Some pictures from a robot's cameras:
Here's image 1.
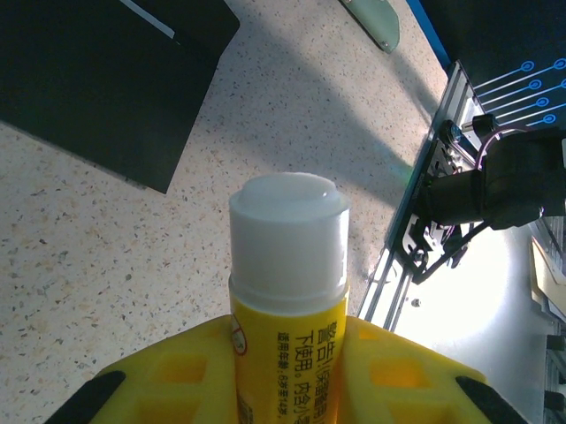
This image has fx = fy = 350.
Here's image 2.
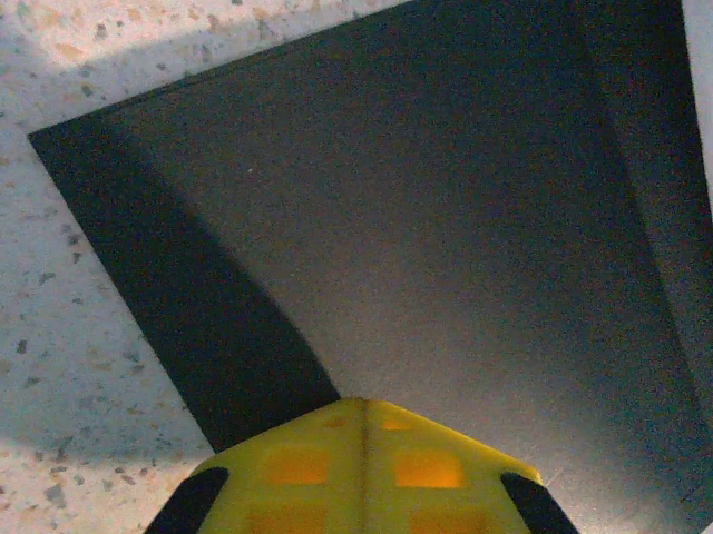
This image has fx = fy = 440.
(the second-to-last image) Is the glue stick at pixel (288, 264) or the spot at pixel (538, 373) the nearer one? glue stick at pixel (288, 264)
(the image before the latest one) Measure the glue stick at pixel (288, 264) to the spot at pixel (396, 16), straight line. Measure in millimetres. 500
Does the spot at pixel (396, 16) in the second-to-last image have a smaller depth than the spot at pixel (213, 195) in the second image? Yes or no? No.
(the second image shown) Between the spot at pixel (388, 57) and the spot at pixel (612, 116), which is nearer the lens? spot at pixel (388, 57)
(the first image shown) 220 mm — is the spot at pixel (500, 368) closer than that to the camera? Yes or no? No.
